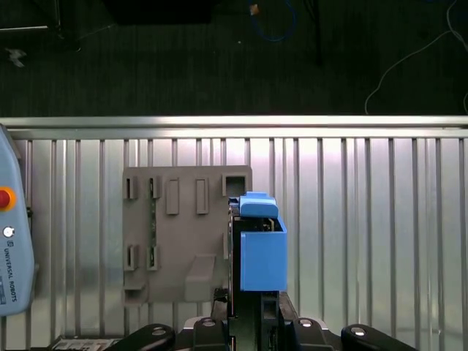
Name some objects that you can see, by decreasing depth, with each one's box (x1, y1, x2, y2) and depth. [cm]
- blue cable: [249, 0, 297, 42]; 130.3 cm
- gray plastic fixture board: [123, 166, 252, 306]; 45.8 cm

